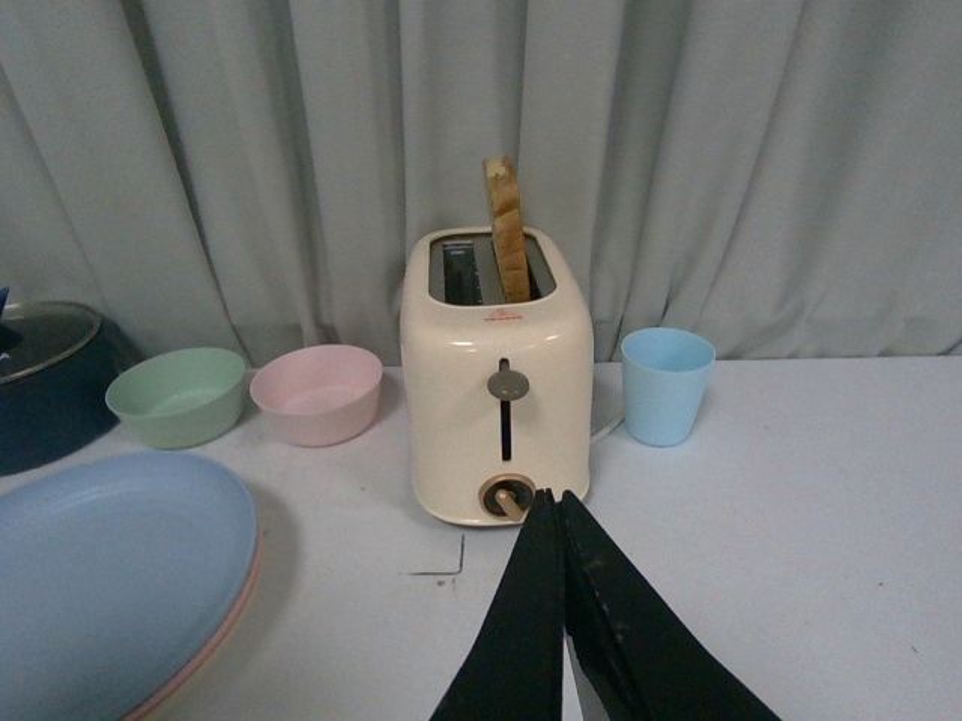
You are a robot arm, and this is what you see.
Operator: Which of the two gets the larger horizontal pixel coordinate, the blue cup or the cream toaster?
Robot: the blue cup
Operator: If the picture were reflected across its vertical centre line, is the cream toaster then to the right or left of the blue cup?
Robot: right
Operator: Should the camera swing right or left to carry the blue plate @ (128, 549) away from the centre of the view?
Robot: right
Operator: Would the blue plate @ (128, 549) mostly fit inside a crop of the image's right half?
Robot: no
